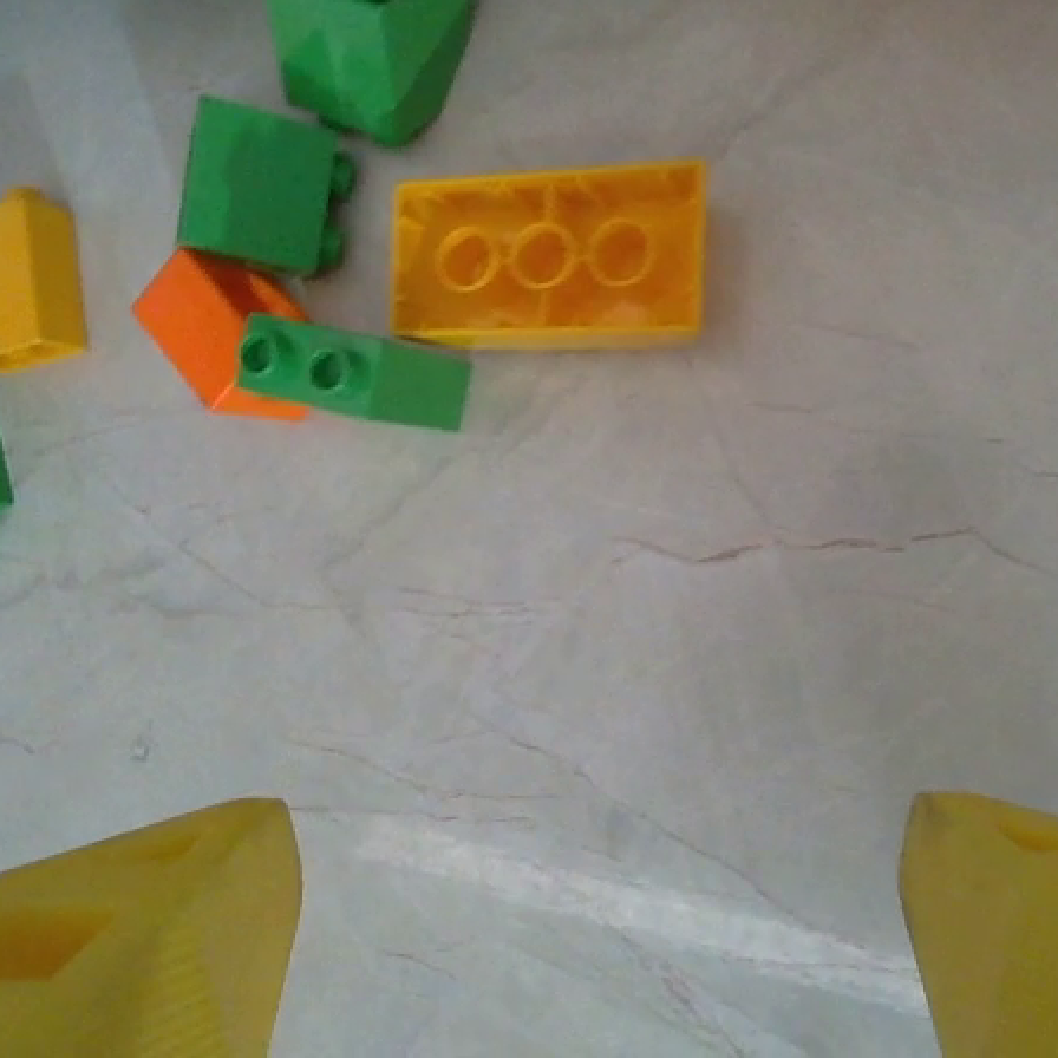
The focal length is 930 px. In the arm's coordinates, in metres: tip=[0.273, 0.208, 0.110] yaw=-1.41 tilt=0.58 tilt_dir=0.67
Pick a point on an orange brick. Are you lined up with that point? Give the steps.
Orange brick: pixel (201, 296)
Spot straight below the gripper: (744, 688)
Error right in the image: about -0.106 m
Error up in the image: about 0.082 m
Image right, in the arm's axes = (cos(yaw), sin(yaw)) = (cos(-1.41), sin(-1.41)) = (0.160, -0.987)
Image up, in the arm's axes = (-sin(yaw), cos(yaw)) = (0.987, 0.160)
Move = error right * image right + error up * image up = -0.106 * (0.160, -0.987) + 0.082 * (0.987, 0.160) = (0.064, 0.118) m
Goal = tip + move = (0.273, 0.208) + (0.064, 0.118) = (0.337, 0.326) m
Distance to move = sqrt(0.064^2 + 0.118^2) = 0.134 m
Lined up (within 0.02 m)? 0.134 >= 0.02, so no
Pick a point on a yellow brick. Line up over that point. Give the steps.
Yellow brick: pixel (8, 256)
Spot straight below the gripper: (744, 688)
Error right in the image: about -0.180 m
Error up in the image: about 0.103 m
Image right, in the arm's axes = (cos(yaw), sin(yaw)) = (cos(-1.41), sin(-1.41)) = (0.160, -0.987)
Image up, in the arm's axes = (-sin(yaw), cos(yaw)) = (0.987, 0.160)
Move = error right * image right + error up * image up = -0.180 * (0.160, -0.987) + 0.103 * (0.987, 0.160) = (0.073, 0.194) m
Goal = tip + move = (0.273, 0.208) + (0.073, 0.194) = (0.346, 0.402) m
Distance to move = sqrt(0.073^2 + 0.194^2) = 0.207 m
Already lined up (within 0.02 m)? 0.207 >= 0.02, so no
